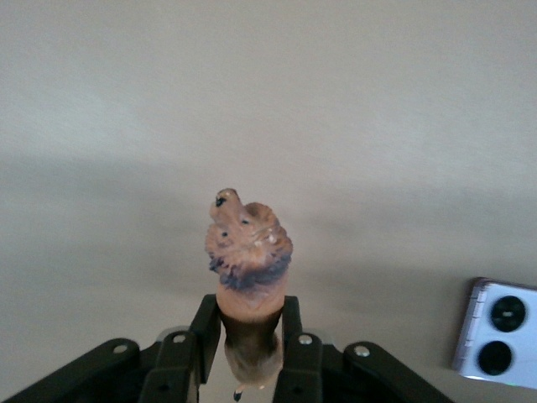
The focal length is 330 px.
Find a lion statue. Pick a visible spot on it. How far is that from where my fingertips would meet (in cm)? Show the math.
Where the fingertips would meet: at (250, 328), depth ≈ 16.4 cm
Lion statue: at (248, 243), depth ≈ 11.6 cm
Ahead = object depth - fingertip depth = 11.6 - 16.4 = -4.8 cm
Right of the fingertips ≈ 0.2 cm
Down from the fingertips ≈ -4.8 cm
Total distance = sqrt(ahead^2 + right^2 + down^2) = sqrt((-4.8)^2 + 0.2^2 + (-4.8)^2) = 6.8 cm
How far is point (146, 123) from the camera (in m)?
0.260
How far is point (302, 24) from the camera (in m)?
0.248
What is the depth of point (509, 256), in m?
0.270
